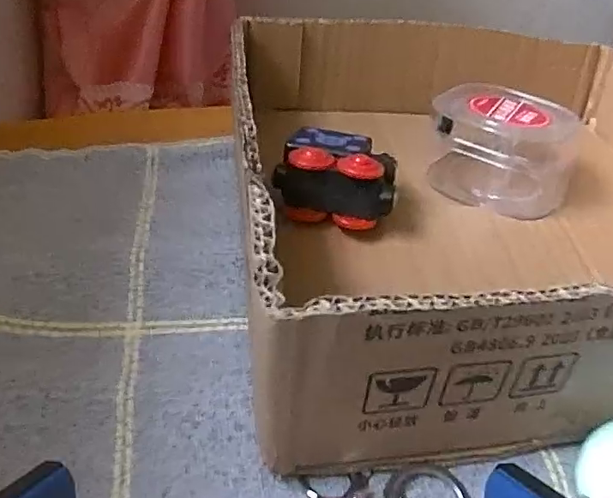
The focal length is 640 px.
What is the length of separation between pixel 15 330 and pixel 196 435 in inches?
3.69

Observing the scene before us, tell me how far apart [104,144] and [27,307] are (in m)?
0.145

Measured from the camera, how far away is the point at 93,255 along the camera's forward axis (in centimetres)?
28.7

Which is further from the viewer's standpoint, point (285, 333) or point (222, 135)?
point (222, 135)

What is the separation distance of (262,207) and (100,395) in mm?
99

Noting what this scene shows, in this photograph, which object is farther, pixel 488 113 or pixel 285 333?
pixel 488 113

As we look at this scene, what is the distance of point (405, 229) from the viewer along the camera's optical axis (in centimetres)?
29.4

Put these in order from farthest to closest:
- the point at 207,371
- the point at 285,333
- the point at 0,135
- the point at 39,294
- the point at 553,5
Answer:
the point at 553,5
the point at 0,135
the point at 39,294
the point at 207,371
the point at 285,333

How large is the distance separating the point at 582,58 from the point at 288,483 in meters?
0.342

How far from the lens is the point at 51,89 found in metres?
0.750

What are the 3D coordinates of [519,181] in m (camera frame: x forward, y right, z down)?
(0.302, 0.105, -0.035)

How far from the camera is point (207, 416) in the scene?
0.224 m

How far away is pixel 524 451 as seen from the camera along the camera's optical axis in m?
0.216

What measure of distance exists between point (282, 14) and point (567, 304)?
0.958 metres

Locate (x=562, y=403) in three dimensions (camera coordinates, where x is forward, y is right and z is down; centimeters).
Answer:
(20.0, 8.8, 5.1)

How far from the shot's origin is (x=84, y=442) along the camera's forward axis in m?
0.208

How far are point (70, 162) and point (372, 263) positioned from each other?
0.190m

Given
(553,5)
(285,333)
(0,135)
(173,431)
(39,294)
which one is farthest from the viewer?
(553,5)

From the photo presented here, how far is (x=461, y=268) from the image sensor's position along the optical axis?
0.274 metres

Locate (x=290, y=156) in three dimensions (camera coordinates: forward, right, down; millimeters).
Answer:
(273, -7, -40)

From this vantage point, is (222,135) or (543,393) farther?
(222,135)

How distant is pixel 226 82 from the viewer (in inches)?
33.74

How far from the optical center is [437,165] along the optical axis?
12.78 inches
